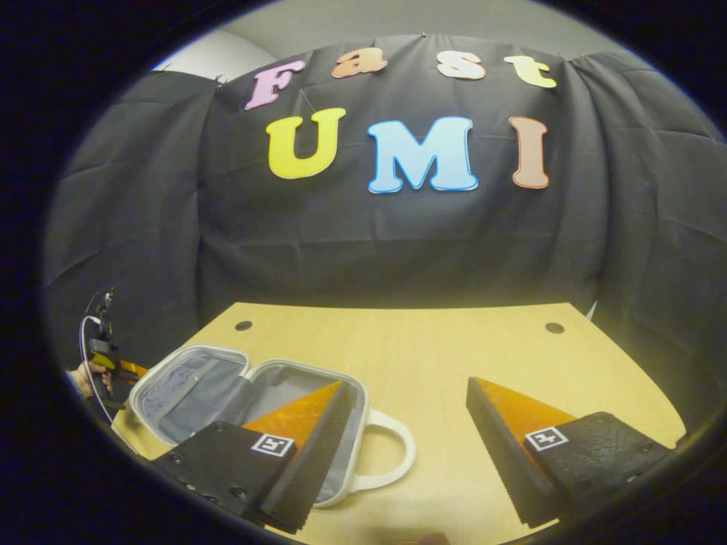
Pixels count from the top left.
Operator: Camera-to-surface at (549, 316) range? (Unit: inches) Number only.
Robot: 20
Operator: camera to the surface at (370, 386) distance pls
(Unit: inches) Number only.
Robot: 16
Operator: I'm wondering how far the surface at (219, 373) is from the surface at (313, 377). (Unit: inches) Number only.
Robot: 8
